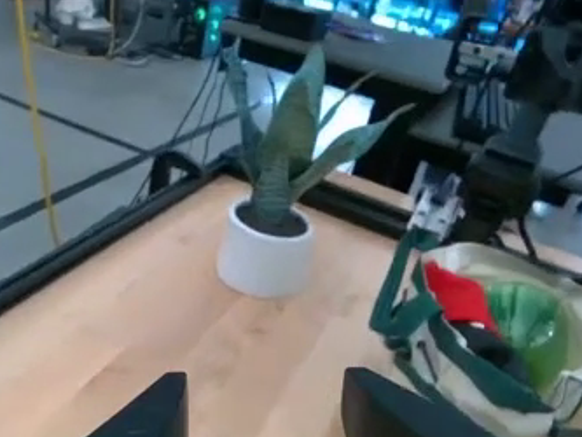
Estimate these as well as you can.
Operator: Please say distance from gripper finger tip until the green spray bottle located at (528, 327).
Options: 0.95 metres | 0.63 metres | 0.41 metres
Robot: 0.41 metres
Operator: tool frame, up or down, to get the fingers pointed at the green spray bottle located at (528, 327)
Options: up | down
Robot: down
